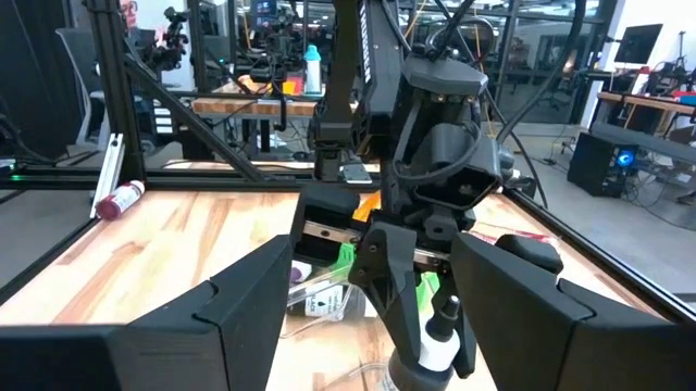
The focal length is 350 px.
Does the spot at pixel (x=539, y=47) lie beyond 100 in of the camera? yes
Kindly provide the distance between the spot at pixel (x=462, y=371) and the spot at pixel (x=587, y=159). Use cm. 357.4 cm
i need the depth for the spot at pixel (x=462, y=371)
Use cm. 19.3 cm
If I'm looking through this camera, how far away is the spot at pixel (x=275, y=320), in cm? 8.9 cm
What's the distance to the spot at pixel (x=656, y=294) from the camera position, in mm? 418 mm
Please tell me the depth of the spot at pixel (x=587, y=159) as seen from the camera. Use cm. 308.6 cm
